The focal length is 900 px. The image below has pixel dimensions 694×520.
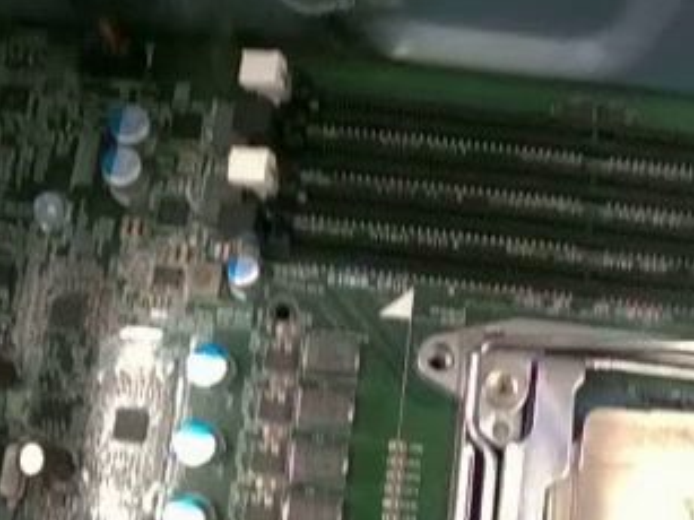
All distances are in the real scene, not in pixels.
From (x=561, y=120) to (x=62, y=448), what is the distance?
4.77 inches

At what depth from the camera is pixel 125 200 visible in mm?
187

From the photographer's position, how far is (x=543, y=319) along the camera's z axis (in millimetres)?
180

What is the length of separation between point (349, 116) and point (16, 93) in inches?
2.76

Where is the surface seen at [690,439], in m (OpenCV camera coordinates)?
(0.065, 0.034, 0.167)

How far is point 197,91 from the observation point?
19.3 cm

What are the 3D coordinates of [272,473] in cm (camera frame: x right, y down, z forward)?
(-1.4, 4.1, 17.2)

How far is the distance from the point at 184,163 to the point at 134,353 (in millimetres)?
41

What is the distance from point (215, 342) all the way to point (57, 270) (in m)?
0.036

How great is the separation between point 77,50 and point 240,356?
0.247 ft

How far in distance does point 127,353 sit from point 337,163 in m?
0.057

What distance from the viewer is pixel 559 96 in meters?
0.192

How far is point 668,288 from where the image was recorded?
7.12 inches

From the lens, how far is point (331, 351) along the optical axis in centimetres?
17.6

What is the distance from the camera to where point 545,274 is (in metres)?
0.182

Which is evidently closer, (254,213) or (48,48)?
(254,213)

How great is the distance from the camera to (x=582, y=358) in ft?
0.570

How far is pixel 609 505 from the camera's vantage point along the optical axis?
164 mm

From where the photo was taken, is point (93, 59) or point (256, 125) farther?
point (93, 59)

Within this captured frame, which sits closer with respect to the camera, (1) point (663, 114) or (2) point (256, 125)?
(2) point (256, 125)

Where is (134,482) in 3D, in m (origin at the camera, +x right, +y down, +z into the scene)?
(-0.041, 0.043, 0.172)
